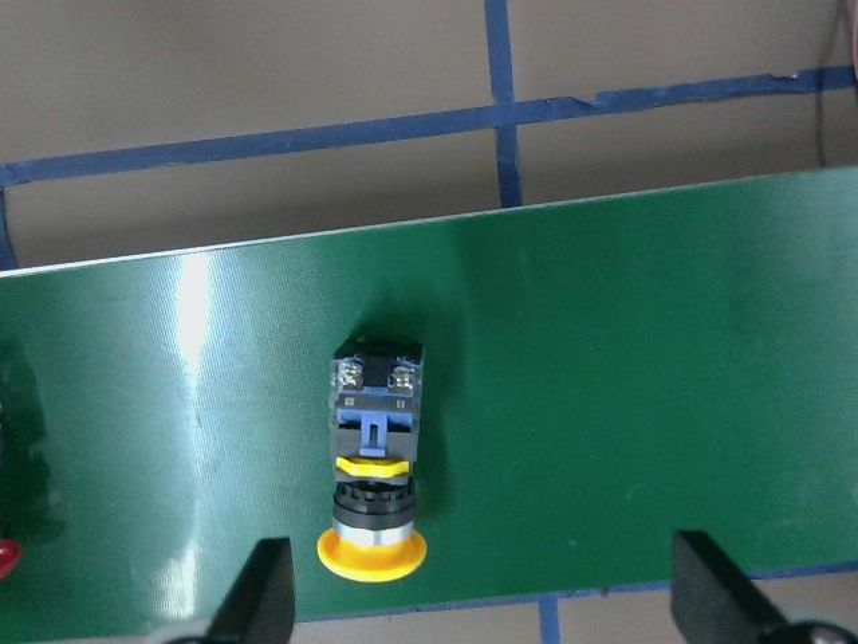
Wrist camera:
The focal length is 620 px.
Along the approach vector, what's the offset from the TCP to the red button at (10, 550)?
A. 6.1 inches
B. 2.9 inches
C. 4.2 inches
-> B
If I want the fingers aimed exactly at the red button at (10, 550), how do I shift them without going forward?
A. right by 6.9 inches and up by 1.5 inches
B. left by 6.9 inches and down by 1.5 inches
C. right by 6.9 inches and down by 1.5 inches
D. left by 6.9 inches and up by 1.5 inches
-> B
